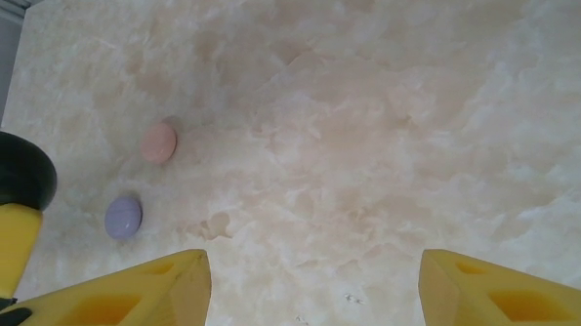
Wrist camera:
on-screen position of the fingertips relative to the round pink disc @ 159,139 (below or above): below
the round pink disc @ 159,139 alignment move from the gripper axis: left: 7 inches / down: 5 inches
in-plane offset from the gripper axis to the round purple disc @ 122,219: left: 9 inches / down: 9 inches
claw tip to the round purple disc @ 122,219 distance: 16 inches
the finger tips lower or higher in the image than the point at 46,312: higher
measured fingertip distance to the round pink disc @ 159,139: 16 inches
